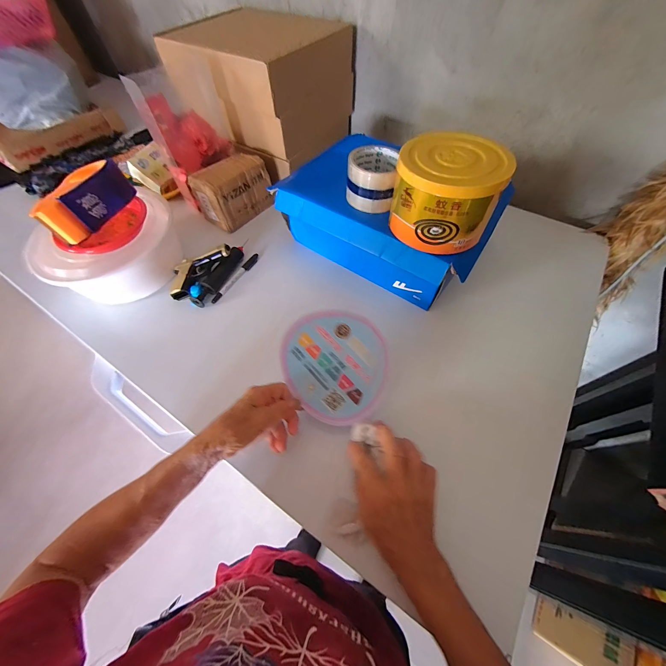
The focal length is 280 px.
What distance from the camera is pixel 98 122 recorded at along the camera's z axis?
824 mm

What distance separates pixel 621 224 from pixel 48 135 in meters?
1.382

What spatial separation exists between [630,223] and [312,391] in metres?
0.662

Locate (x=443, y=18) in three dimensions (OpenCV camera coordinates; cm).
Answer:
(20.4, -58.2, 51.8)

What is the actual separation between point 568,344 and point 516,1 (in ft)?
1.868

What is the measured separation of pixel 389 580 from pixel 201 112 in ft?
2.871

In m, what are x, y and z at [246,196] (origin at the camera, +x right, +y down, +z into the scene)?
(-0.185, -0.290, 0.596)

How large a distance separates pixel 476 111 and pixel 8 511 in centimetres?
219.1

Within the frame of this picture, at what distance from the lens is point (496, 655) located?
249 millimetres

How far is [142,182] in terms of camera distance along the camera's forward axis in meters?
0.651

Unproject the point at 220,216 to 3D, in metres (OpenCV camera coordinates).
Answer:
(-0.233, -0.242, 0.580)

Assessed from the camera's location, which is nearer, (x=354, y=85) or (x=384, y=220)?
(x=384, y=220)

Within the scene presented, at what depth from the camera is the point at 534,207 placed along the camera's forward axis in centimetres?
63.2

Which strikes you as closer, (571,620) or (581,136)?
(581,136)

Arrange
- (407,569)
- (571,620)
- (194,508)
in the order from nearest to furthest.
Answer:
(407,569) < (571,620) < (194,508)

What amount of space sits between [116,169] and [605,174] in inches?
34.82

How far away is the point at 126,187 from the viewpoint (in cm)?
48.1

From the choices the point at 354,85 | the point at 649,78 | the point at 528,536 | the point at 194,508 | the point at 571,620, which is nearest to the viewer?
the point at 528,536

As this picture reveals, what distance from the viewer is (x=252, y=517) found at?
114.2 centimetres

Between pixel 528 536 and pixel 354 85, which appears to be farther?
pixel 354 85

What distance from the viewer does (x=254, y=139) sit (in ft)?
2.040

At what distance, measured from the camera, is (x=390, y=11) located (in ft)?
1.804

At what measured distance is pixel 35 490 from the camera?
125.8 cm
